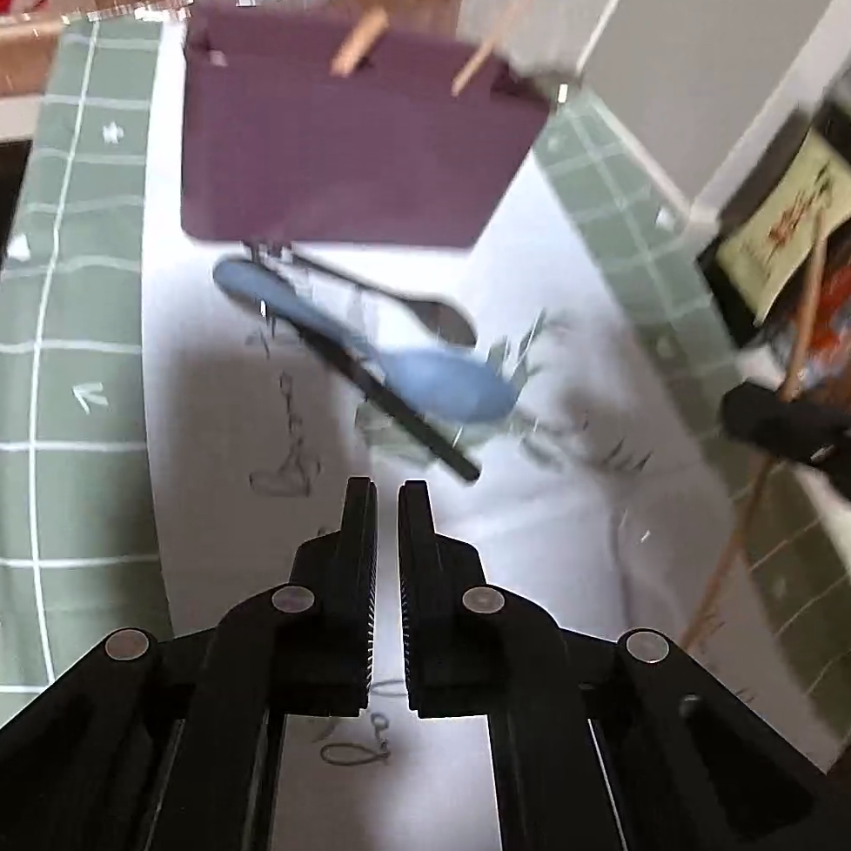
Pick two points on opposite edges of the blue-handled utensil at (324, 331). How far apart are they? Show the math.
Physical size ~ 15.8 cm
Edges: (219, 287), (511, 411)
Size in the image = sqrt((511 - 219)**2 + (411 - 287)**2) = 317 px
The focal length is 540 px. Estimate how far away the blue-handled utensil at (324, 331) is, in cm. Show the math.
Depth = focal length * physical size / size in the image = 540 * 15.8 / 317 = 26.9 cm
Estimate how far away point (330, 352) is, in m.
0.256
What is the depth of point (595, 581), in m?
0.221
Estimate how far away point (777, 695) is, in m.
0.199
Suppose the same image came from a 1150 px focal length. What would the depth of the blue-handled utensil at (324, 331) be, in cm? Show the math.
Depth = focal length * physical size / size in the image = 1150 * 15.8 / 317 = 57.3 cm
